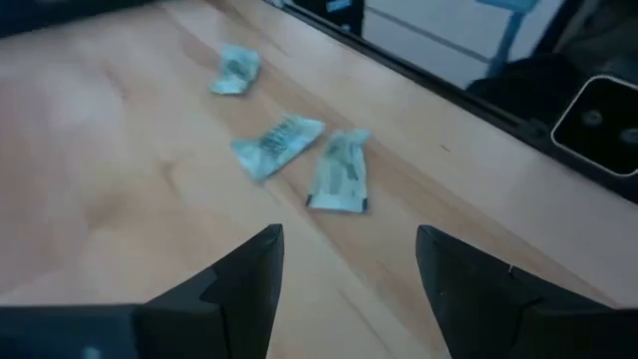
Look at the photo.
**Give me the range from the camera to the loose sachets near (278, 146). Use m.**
0.194

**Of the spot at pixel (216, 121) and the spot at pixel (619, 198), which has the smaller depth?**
spot at pixel (619, 198)

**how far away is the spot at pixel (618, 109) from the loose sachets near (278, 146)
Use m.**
0.175

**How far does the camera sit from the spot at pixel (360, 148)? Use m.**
0.190

